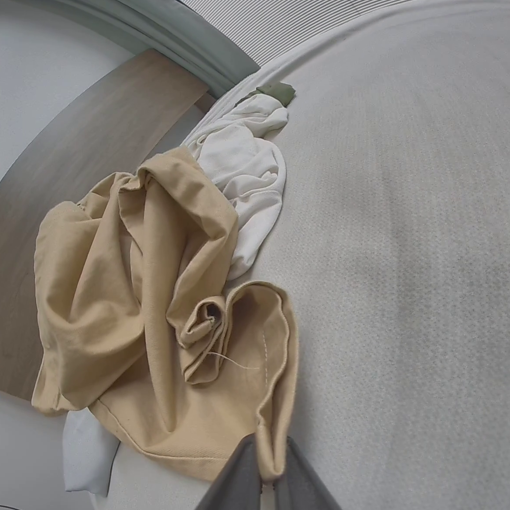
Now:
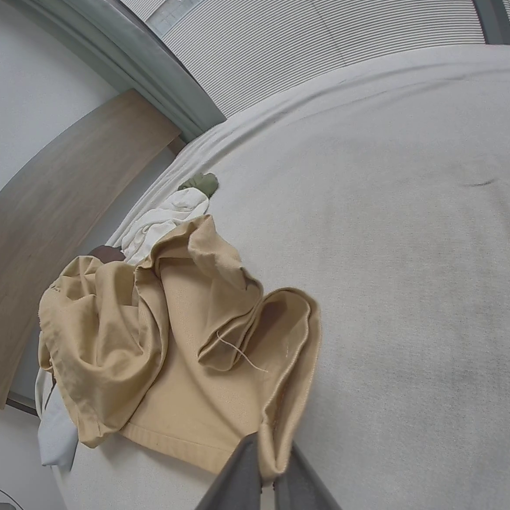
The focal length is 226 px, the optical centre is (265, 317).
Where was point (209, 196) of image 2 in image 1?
[285, 104]
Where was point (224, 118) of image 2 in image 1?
[257, 66]
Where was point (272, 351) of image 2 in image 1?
moved
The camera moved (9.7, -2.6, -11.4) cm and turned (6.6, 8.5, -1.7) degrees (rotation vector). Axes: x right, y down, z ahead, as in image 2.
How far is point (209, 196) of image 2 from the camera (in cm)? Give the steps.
Same point in image 1: (285, 104)
Lens distortion: too large to triangulate
Estimated depth ≈ 36.5 cm
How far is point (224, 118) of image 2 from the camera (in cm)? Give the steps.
Same point in image 1: (257, 66)
Lens distortion: too large to triangulate
Estimated depth ≈ 90.4 cm
